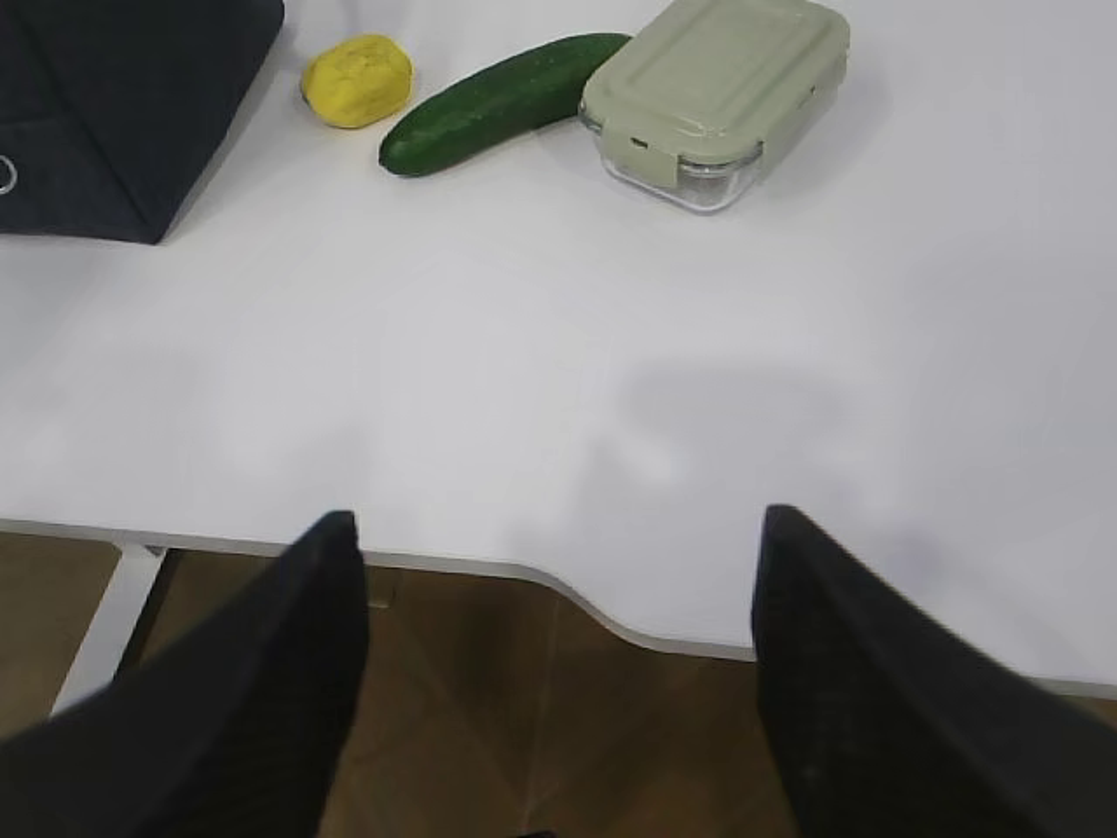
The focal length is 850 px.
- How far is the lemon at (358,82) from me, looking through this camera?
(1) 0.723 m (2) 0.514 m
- (2)
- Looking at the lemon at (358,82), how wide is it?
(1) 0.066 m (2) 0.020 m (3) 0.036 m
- (1)
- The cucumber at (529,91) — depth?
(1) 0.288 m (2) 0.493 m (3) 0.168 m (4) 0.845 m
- (2)
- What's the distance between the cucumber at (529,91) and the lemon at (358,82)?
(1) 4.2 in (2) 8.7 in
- (1)
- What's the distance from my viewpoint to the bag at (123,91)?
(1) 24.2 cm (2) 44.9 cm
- (2)
